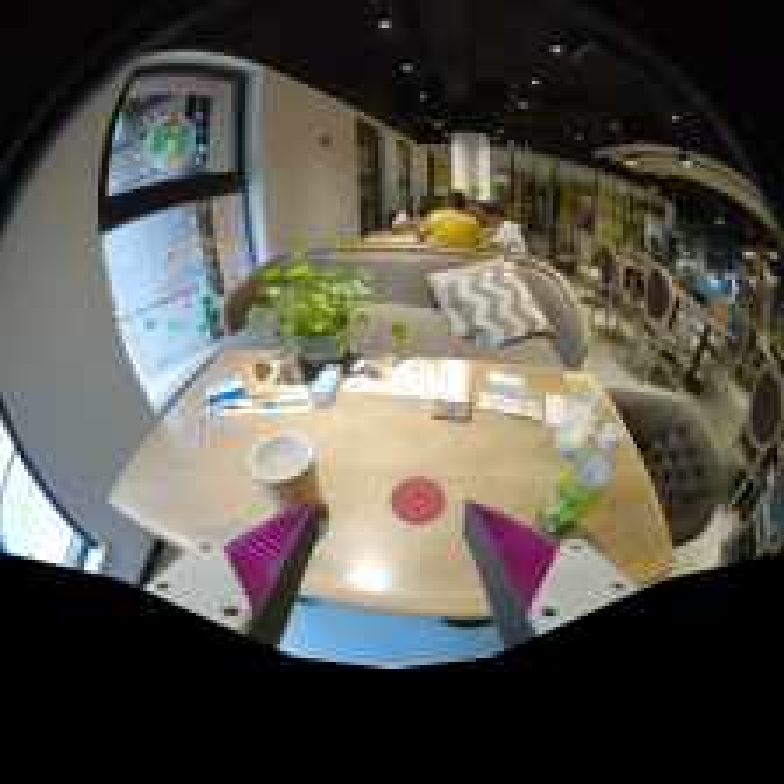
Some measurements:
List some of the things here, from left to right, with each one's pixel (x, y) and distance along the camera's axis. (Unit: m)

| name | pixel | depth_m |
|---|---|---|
| blue tissue pack | [222, 390] | 0.677 |
| white paper cup | [285, 467] | 0.438 |
| green potted plant | [306, 302] | 0.670 |
| small white box | [323, 390] | 0.652 |
| gray sofa | [400, 274] | 1.600 |
| red round coaster | [418, 502] | 0.470 |
| small white box | [453, 379] | 0.656 |
| gray chevron pillow | [498, 306] | 1.323 |
| small white box | [509, 383] | 0.695 |
| green plastic bottle | [589, 474] | 0.305 |
| wooden chair | [607, 295] | 2.501 |

